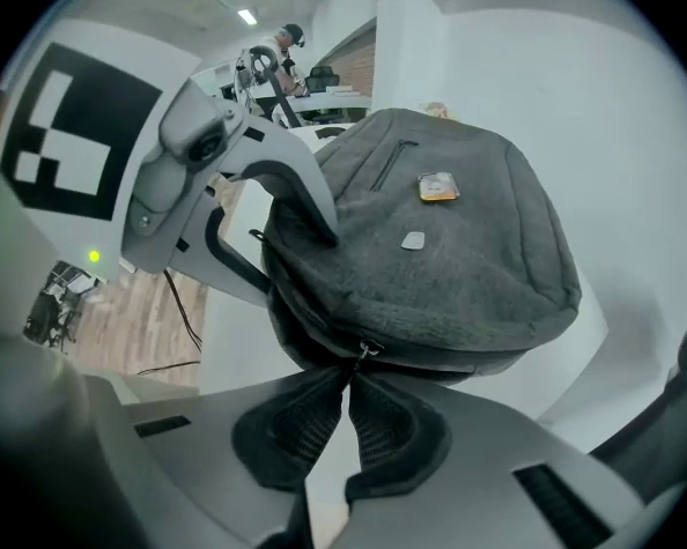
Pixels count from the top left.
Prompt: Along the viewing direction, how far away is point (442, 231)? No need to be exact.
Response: 6 in.

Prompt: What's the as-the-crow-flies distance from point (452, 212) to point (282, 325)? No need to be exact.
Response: 8 in.

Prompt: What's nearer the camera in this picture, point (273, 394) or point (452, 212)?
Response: Point (273, 394).

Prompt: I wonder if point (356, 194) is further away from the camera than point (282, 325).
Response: Yep.

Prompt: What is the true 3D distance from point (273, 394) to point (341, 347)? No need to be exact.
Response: 2 in.

